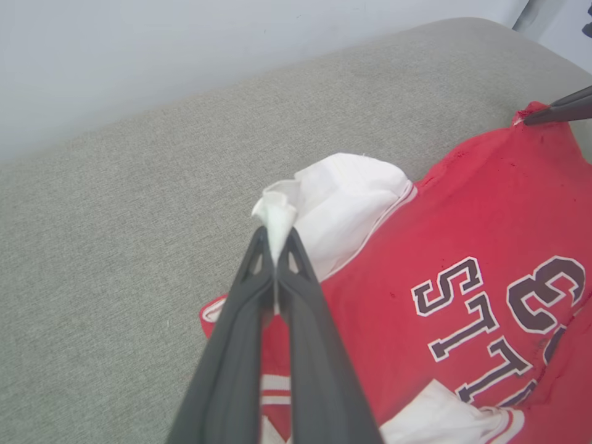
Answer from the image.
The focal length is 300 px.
Checking the point at <246, 200> against the plain pale wall at <82, 61>, the farther from the camera turns out to be the plain pale wall at <82, 61>.
Straight-line distance, the plain pale wall at <82, 61> to the point at <504, 47>: 65.6 cm.
The distance from the point at <539, 259> to the point at <522, 111> is 18.9 cm.
Relative to the camera, the point at <522, 111> sits at a depth of 34.3 cm.
The straight-line distance between the point at <256, 168> and the point at <311, 71> is 20.4 cm.
The direct distance between the point at <246, 200> and the point at <175, 52> works out to 35.5 cm.
